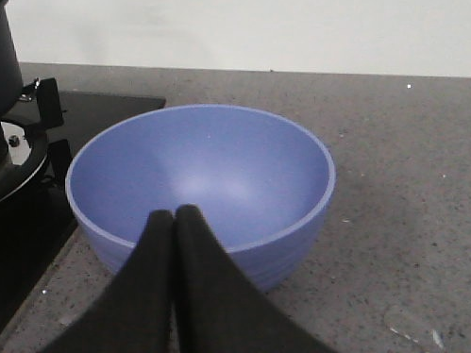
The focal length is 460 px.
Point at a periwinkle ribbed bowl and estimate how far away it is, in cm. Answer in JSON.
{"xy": [255, 171], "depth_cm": 31.9}
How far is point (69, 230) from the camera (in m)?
0.327
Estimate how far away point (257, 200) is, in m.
0.314
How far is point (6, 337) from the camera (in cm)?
25.4
